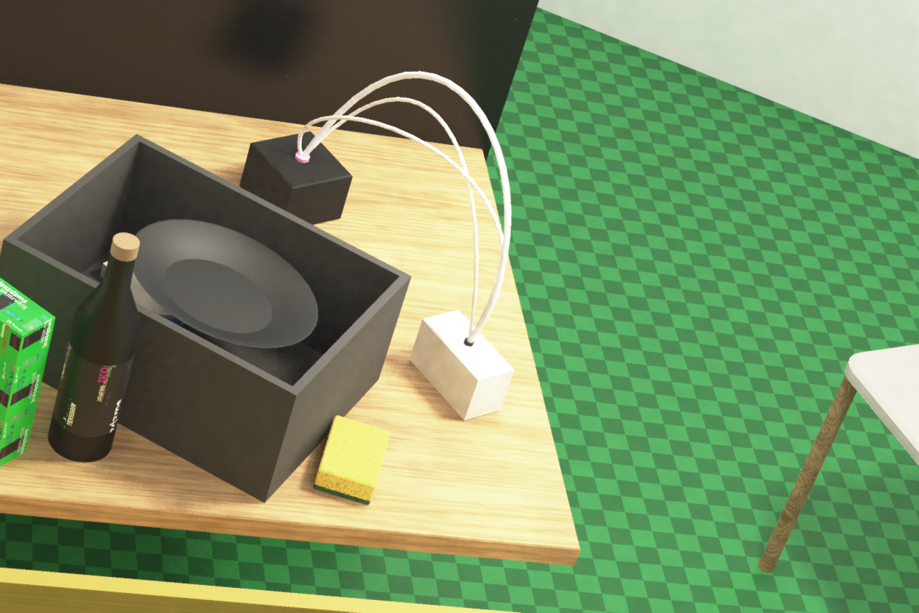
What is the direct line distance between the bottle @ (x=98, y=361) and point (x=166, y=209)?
0.41 metres
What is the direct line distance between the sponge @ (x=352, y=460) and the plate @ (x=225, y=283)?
0.27 metres
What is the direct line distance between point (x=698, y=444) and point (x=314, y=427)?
1.64 metres
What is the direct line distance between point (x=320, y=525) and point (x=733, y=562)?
1.50 metres
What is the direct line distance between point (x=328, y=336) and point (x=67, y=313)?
0.37 metres
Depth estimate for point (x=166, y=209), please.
3.31 metres
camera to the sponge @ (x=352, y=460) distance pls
3.12 metres
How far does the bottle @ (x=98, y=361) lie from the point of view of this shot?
2.95 metres
